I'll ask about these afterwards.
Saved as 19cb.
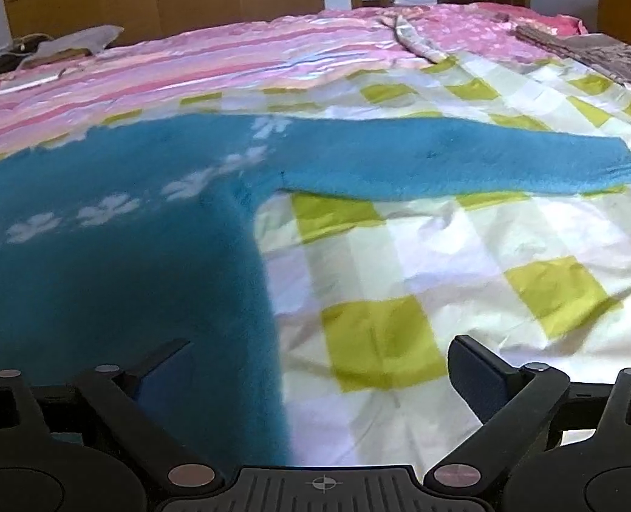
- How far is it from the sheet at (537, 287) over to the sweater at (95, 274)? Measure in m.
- about 0.266 metres
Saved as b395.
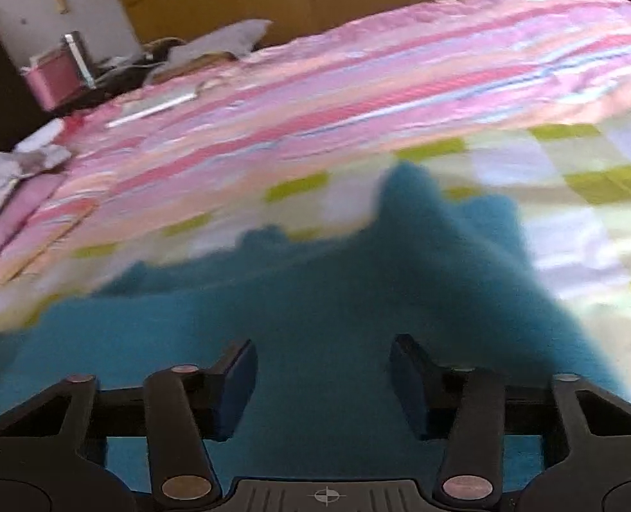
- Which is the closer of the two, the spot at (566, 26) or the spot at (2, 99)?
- the spot at (566, 26)
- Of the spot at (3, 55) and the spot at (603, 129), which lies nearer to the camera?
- the spot at (603, 129)
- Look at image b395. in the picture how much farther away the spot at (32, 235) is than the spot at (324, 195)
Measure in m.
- about 0.266 metres
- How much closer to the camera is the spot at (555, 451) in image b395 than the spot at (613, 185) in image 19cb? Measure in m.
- 0.246 metres
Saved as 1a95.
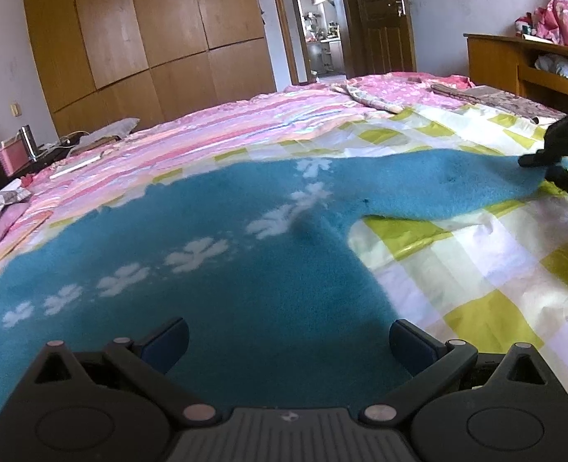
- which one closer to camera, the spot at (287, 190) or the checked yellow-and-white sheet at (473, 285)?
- the checked yellow-and-white sheet at (473, 285)
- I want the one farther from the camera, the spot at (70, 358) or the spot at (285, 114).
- the spot at (285, 114)
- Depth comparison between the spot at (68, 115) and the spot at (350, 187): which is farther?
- the spot at (68, 115)
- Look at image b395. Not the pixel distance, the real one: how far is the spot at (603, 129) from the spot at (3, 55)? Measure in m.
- about 1.481 metres
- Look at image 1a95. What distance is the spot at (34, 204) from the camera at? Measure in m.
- about 0.664 metres
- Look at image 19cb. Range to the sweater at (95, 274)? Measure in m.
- about 0.261 metres
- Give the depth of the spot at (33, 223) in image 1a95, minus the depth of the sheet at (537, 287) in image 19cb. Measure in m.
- 0.311 metres
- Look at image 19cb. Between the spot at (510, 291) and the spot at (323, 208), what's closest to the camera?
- the spot at (510, 291)
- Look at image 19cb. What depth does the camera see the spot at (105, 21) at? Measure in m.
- about 1.872 metres
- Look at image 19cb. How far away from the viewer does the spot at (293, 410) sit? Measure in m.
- about 0.197 metres
